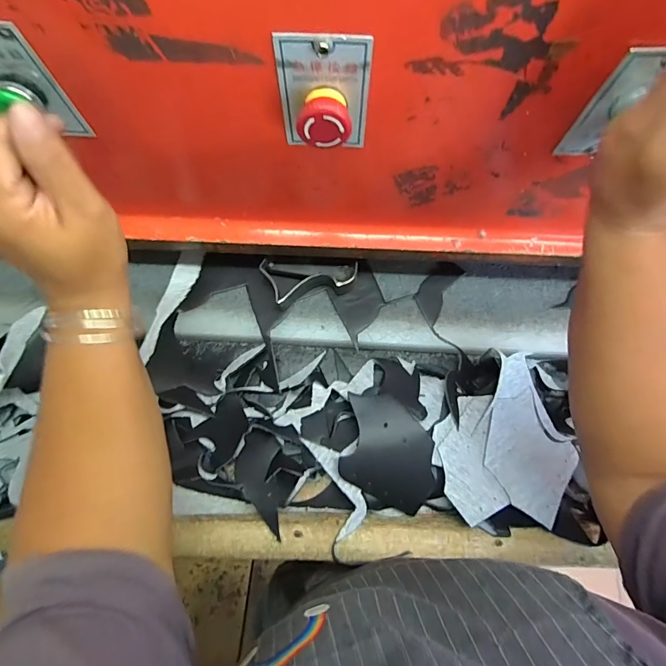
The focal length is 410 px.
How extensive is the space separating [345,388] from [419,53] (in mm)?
330

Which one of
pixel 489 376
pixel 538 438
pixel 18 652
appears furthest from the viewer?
pixel 489 376

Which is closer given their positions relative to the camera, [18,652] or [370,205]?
[18,652]

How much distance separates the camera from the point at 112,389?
27.5cm

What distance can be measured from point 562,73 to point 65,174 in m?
0.31

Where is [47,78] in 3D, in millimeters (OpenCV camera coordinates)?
(-194, -173, 279)

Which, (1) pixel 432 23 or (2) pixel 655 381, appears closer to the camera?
(1) pixel 432 23

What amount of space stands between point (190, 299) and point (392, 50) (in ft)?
1.12

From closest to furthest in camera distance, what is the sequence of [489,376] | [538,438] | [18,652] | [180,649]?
[18,652] → [180,649] → [538,438] → [489,376]

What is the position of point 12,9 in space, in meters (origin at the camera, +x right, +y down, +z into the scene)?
(-0.184, -0.187, 0.236)

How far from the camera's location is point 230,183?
523mm

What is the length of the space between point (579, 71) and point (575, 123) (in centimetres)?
4.5

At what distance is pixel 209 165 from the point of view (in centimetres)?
51.5

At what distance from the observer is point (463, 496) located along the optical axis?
424mm

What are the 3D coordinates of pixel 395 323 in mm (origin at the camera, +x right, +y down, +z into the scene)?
(75, -12, 494)

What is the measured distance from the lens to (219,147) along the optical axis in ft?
1.69

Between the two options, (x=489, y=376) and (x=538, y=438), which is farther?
(x=489, y=376)

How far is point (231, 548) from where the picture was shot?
1.317ft

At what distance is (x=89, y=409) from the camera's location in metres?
0.27

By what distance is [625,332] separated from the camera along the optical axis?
0.29 m

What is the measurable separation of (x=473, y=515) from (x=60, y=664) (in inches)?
13.56

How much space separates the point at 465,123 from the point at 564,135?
3.02 inches

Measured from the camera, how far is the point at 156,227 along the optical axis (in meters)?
0.44
